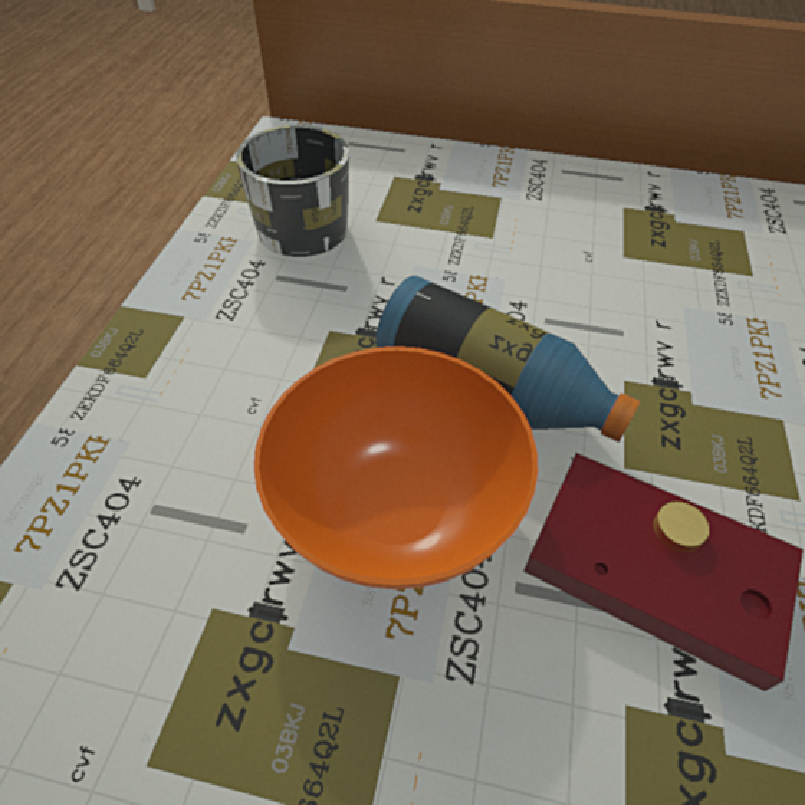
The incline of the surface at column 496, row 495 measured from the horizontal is 53°.
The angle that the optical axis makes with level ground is 51°.
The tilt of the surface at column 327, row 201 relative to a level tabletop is 87°.
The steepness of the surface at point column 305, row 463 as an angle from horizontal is 49°.
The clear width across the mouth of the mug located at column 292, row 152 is 8.5 centimetres.
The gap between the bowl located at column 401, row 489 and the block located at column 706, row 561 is 2.2 centimetres.
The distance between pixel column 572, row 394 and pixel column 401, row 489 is 12.4 centimetres.
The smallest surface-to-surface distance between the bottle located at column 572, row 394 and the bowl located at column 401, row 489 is 1.0 centimetres.
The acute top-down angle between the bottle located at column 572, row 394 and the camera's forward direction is 58°.
